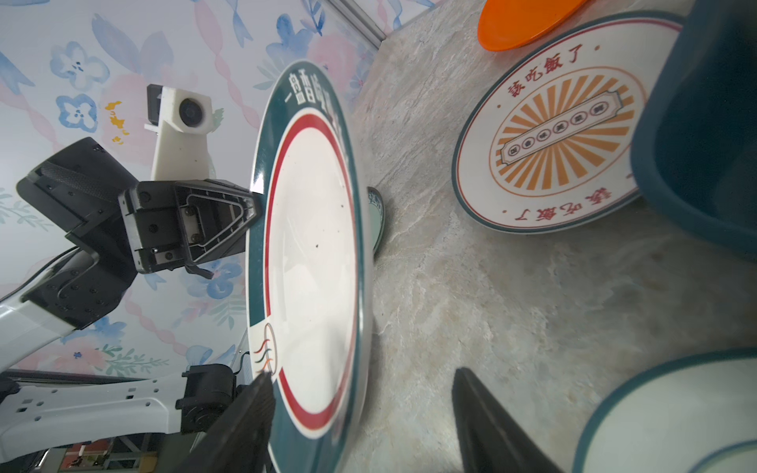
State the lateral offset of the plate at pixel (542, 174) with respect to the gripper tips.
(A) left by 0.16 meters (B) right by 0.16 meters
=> B
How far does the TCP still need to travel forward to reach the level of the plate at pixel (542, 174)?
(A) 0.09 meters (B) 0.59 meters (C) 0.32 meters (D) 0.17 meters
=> D
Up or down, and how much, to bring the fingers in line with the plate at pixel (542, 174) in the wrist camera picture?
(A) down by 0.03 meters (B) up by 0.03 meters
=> B
